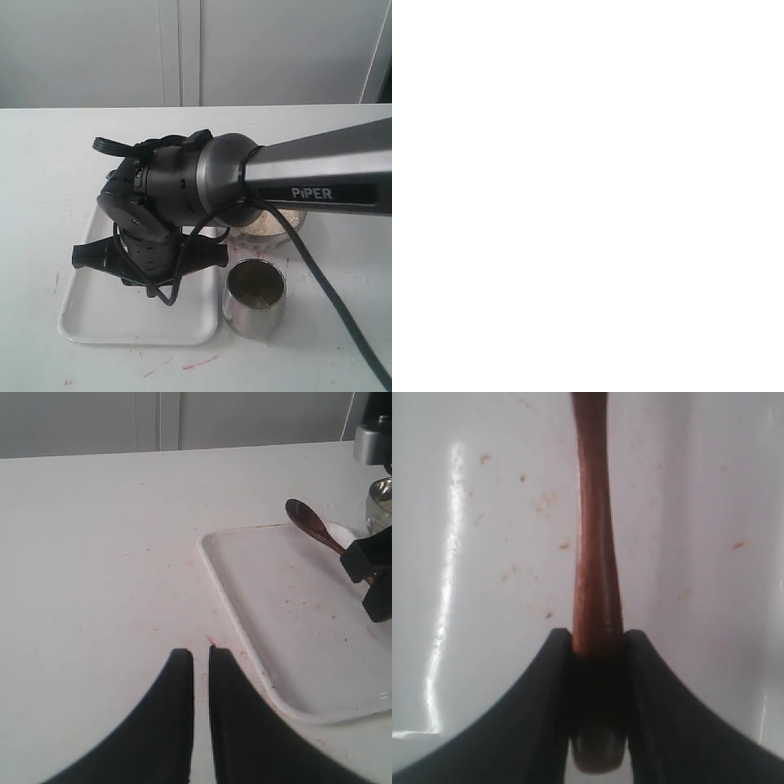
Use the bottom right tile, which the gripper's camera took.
whats closer to the camera the spoon at (597, 522) or the spot at (464, 706)
Answer: the spoon at (597, 522)
Distance from the spot at (464, 706) to the spot at (640, 642)? A rough figure will do. Spell it out.
Answer: three inches
Could you figure out which of the spot at (640, 642) and the spot at (634, 540) is farther away?
Answer: the spot at (634, 540)
How far is the spot at (612, 668) from where the picture was taken? A rough figure will do. Spell it out.
Answer: four inches
Work out how far the spot at (490, 530) is from the camera's viewpoint. A rough figure will do. Spell it out.
Answer: six inches
